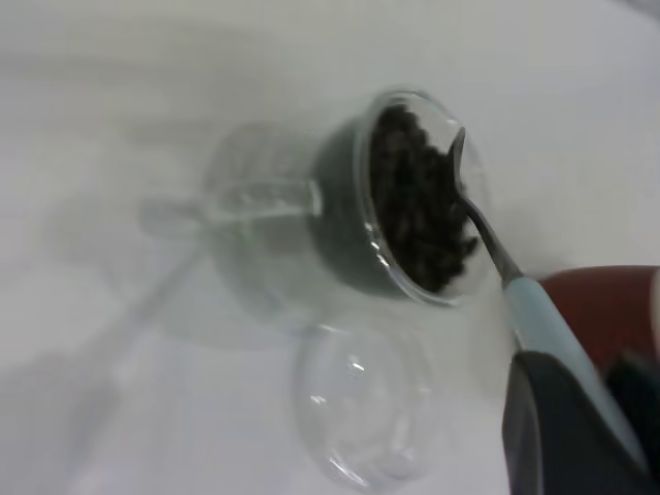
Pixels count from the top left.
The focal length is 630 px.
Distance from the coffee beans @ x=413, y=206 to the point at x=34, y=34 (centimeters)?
About 15.1 centimeters
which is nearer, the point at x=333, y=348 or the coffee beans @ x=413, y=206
The coffee beans @ x=413, y=206
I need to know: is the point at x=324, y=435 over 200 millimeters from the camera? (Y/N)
Y
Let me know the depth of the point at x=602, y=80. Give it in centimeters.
About 64.0 centimeters
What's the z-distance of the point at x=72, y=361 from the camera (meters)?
About 0.217 meters
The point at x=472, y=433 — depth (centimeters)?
About 37.4 centimeters
